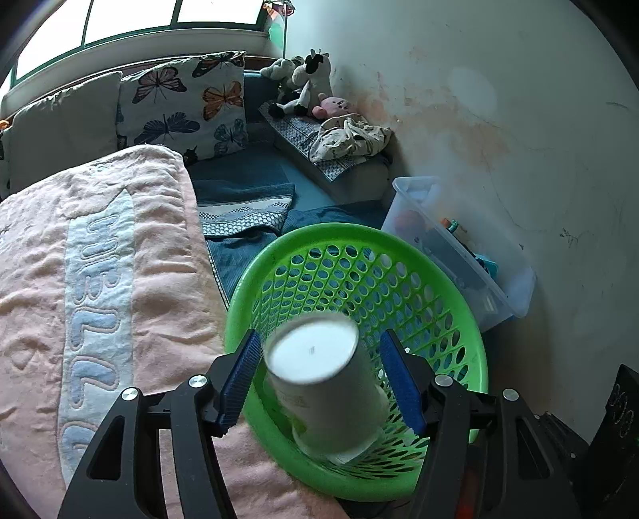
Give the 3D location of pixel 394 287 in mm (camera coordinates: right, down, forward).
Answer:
(99, 20, 312)

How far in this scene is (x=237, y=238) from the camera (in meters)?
0.63

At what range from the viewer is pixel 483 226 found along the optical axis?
64.9cm

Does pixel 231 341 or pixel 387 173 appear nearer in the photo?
pixel 231 341

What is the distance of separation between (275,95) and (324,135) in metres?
0.48

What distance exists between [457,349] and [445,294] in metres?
0.07

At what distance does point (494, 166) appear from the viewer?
1.824ft

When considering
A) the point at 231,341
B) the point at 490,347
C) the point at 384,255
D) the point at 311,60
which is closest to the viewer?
the point at 231,341

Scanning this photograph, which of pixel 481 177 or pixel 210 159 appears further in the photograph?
pixel 210 159

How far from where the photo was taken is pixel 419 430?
6.0 cm

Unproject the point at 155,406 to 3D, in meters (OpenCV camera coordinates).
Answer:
(-0.056, 0.047, 0.062)

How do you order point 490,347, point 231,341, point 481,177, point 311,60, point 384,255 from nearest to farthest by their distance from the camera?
1. point 231,341
2. point 384,255
3. point 481,177
4. point 490,347
5. point 311,60

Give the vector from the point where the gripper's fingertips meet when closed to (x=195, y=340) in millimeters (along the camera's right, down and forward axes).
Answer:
(-88, 15, 25)

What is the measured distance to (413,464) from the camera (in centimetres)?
14.9

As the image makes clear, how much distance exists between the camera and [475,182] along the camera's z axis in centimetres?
62.9

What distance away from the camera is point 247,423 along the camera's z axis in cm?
12.9

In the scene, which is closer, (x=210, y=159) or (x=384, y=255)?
(x=384, y=255)

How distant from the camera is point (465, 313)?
254 mm

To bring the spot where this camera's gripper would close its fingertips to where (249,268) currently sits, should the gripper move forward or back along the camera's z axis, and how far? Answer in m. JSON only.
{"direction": "forward", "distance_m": 0.059}

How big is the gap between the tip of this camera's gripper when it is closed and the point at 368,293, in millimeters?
215

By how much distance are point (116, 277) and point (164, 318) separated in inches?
2.78

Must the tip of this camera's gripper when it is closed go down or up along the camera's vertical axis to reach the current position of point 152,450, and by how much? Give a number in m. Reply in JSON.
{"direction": "down", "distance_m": 0.022}

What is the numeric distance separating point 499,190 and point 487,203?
0.198 feet

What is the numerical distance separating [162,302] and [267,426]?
12.2 cm

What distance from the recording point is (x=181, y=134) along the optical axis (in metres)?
0.74

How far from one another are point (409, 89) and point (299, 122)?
0.48 metres

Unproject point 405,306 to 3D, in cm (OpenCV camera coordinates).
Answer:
(11.7, 4.7, 31.4)
